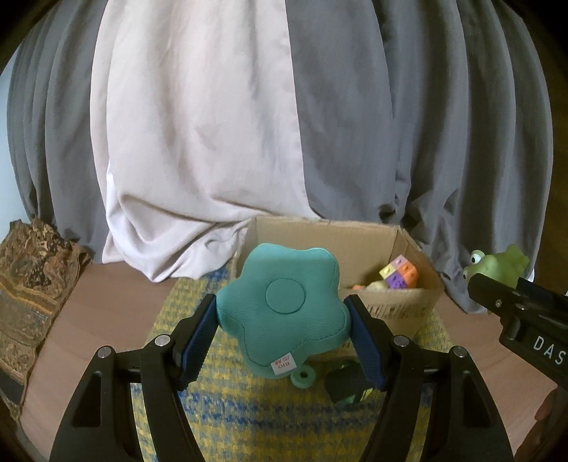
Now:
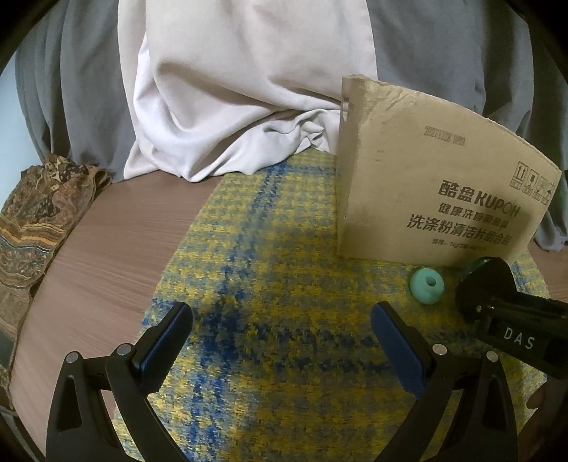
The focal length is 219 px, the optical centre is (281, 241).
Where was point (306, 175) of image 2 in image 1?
hidden
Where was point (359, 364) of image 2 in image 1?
[247, 420]
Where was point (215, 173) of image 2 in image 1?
[171, 276]
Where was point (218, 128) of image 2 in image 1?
[170, 243]
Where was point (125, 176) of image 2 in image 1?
[103, 261]
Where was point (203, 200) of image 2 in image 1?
[162, 302]
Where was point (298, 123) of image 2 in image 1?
[236, 231]
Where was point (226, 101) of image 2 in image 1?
[177, 217]
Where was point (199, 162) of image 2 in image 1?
[158, 269]
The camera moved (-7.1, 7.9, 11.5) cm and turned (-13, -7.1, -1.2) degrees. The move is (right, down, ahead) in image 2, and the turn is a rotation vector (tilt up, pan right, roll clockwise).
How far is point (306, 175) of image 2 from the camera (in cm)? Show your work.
In image 1: hidden, so can't triangulate
Estimated depth: about 31.1 cm
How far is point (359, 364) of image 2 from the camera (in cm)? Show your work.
In image 1: (247, 420)
Lens distortion: too large to triangulate
Estimated depth: about 12.7 cm
